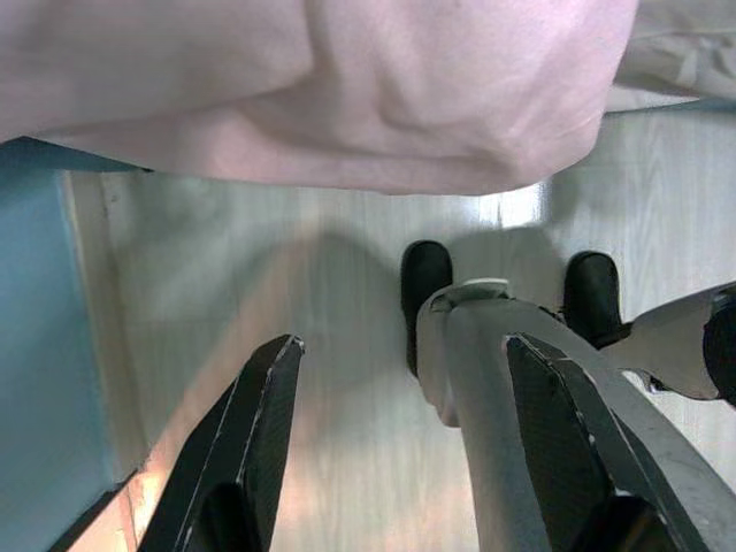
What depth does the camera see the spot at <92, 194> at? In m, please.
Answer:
Roughly 0.598 m.
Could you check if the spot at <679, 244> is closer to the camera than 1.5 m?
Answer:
Yes.
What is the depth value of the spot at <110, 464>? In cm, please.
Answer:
Roughly 63.6 cm.
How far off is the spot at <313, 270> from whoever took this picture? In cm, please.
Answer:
Roughly 63.1 cm.
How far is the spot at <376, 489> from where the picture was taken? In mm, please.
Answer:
Roughly 676 mm.
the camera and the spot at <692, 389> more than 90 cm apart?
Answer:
No.
